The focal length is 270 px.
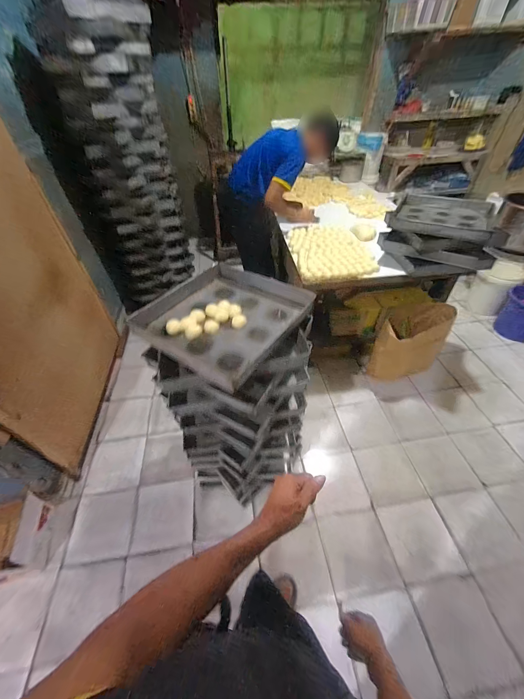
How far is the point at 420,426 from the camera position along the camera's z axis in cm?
174.6

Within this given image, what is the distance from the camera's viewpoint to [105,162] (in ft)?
5.174

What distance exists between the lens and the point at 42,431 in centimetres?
132.9

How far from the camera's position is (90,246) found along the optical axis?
2040 mm

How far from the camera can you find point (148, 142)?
1680 mm

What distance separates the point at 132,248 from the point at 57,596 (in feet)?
6.702

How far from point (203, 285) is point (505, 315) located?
2.490 metres

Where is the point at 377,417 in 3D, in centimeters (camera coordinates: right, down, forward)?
(72.9, 42.8, 170.3)

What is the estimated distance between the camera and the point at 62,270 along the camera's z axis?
1.364 meters

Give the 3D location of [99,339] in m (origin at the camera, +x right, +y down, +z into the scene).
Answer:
(-0.972, -0.063, 1.607)

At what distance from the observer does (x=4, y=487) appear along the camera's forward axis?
4.226 ft

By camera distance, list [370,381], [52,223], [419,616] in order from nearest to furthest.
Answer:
1. [419,616]
2. [52,223]
3. [370,381]

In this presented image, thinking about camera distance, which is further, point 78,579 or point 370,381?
point 370,381

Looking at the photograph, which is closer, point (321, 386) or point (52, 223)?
point (52, 223)

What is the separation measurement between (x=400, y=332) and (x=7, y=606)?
7.950 ft

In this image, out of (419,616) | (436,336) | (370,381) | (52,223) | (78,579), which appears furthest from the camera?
(370,381)

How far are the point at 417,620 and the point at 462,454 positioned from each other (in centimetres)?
85.4

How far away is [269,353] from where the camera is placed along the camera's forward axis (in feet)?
2.495

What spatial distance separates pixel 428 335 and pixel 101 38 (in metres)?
2.334

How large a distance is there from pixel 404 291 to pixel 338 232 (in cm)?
56.6

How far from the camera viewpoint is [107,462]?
1594 mm

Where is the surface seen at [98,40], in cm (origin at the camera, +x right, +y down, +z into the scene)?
(-76.4, -144.4, 125.8)

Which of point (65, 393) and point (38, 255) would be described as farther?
point (65, 393)
